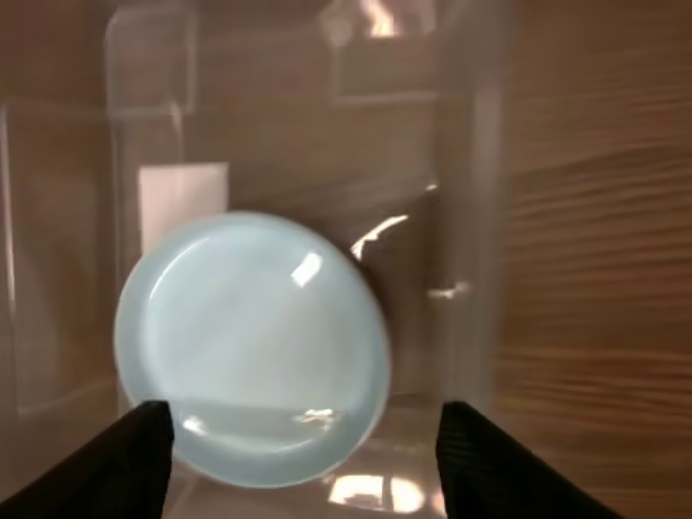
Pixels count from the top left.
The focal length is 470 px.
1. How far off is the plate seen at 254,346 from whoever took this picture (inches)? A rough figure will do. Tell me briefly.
From where the picture was taken, the plate seen at 254,346 is about 13 in away.
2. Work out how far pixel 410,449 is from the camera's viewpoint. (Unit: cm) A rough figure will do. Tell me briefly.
The distance between the lens and pixel 410,449 is 33 cm.
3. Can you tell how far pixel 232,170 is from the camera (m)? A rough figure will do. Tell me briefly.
Seen from the camera, pixel 232,170 lies at a depth of 0.33 m.
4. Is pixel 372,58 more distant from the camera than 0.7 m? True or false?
False.
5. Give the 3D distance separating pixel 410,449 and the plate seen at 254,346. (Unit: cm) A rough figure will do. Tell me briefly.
The straight-line distance between pixel 410,449 and the plate seen at 254,346 is 13 cm.
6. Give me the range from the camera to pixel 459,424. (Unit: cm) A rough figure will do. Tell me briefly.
Pixel 459,424 has a depth from the camera of 8 cm.
